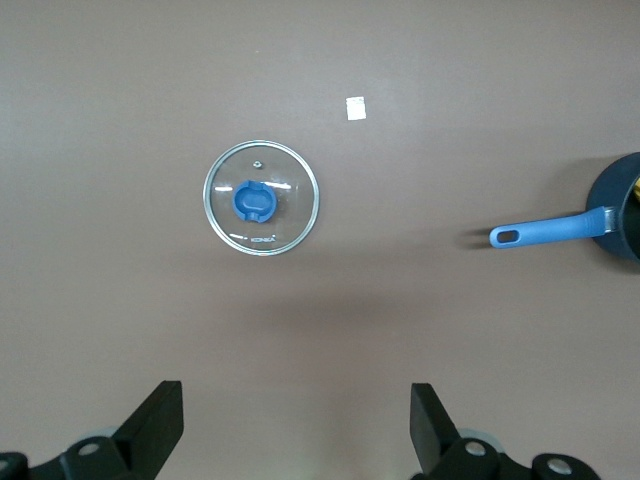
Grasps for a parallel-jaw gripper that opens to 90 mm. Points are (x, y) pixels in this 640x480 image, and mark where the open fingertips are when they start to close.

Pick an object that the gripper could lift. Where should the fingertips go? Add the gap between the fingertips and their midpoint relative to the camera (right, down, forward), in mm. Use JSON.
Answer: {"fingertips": [[247, 173], [269, 225]], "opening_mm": 82, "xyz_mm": [-94, -66, 571]}

